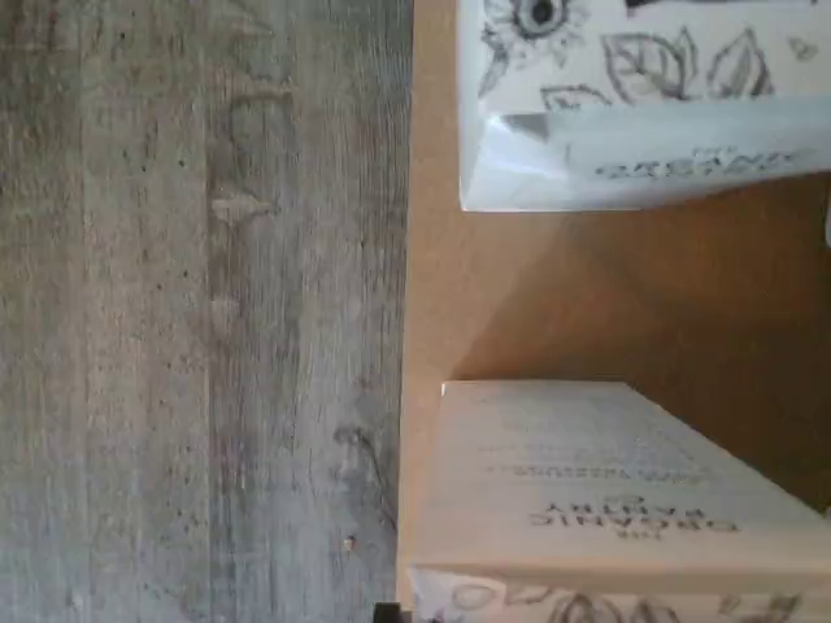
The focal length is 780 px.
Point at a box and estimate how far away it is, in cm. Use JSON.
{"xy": [575, 505], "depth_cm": 12.6}
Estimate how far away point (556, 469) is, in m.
0.149
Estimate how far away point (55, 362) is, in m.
0.356
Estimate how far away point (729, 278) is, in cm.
27.5
